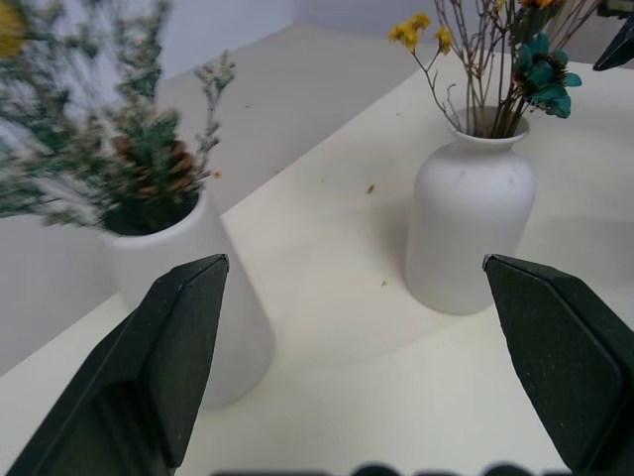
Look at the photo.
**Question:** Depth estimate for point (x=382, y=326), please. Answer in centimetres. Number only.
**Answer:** 28.5

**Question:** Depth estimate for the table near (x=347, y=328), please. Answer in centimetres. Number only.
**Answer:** 28.6

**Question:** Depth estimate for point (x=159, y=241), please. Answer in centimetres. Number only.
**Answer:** 17.1

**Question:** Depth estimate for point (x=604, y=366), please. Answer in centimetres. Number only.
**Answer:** 6.1

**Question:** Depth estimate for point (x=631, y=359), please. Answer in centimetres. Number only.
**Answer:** 5.9

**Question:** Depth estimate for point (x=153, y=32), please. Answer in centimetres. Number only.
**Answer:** 15.1

